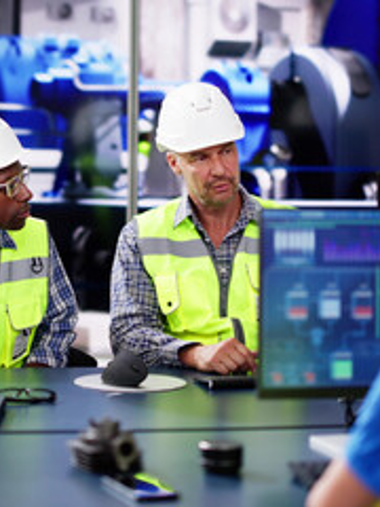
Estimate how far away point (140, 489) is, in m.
1.631
